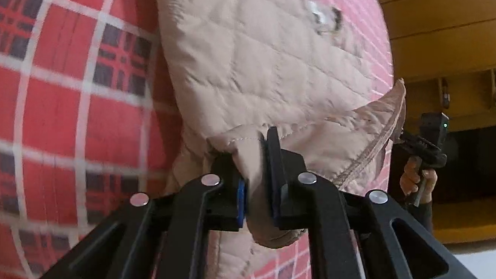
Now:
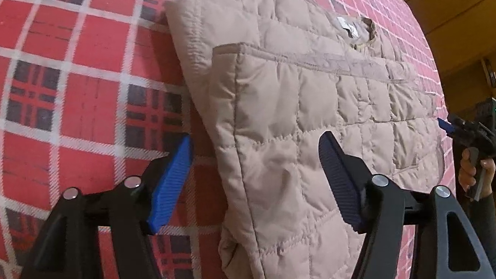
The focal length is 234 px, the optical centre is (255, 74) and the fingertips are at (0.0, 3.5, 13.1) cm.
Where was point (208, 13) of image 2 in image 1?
out of view
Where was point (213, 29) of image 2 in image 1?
out of view
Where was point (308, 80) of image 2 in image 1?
[269, 53]
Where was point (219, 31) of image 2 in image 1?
out of view
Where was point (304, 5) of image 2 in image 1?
out of view
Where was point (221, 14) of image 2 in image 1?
out of view
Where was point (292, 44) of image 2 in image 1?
[263, 16]
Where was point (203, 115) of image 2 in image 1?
[171, 65]
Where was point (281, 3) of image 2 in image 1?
out of view
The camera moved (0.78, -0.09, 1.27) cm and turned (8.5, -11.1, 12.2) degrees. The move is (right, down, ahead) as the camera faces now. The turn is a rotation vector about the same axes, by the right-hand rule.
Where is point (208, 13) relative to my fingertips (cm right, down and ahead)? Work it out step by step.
In image 1: out of view, so can't triangulate
Depth by eye: about 17.1 cm
Right of the camera: about -3.6 cm
Down from the camera: about -4.7 cm
Offset = (right, down, depth) - fingertips = (-3.6, -4.7, 17.1) - (0.0, 3.5, 13.1) = (-3.6, -8.2, 4.0) cm
Would the fingertips close on that exact spot? no
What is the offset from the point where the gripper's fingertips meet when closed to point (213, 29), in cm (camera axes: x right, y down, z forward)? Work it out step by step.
In image 1: out of view, so can't triangulate
Depth by eye: about 16.7 cm
Right of the camera = (x - centre x) * depth / focal length = (213 - 255) * 16.7 / 234 = -3.0 cm
Down from the camera = (y - centre y) * depth / focal length = (29 - 74) * 16.7 / 234 = -3.2 cm
Offset = (right, down, depth) - fingertips = (-3.0, -3.2, 16.7) - (0.0, 3.5, 13.1) = (-3.0, -6.7, 3.6) cm
Would the fingertips close on that exact spot? no
